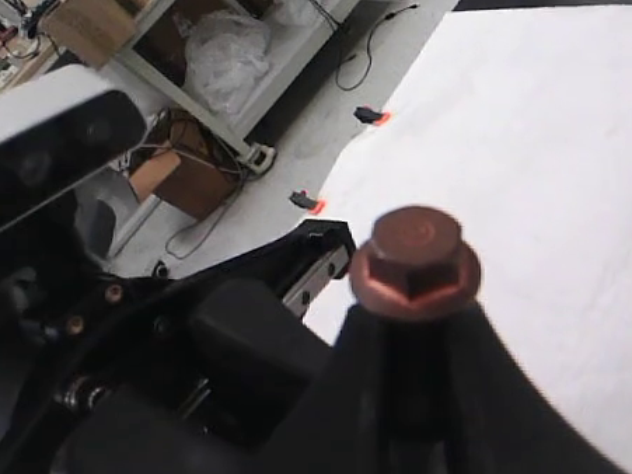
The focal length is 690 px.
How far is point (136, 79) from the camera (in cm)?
256.0
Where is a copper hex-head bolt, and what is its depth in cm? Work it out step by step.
Position in the image: (415, 272)
Endpoints: (356, 295), (462, 242)
Size in the image = √((462 - 356)² + (295 - 242)²) = 119 px
Physical size ≈ 1.7 cm
Depth = focal length × physical size / size in the image = 690 × 1.7 / 119 = 9.9 cm
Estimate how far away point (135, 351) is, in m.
0.17
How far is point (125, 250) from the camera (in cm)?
289.1
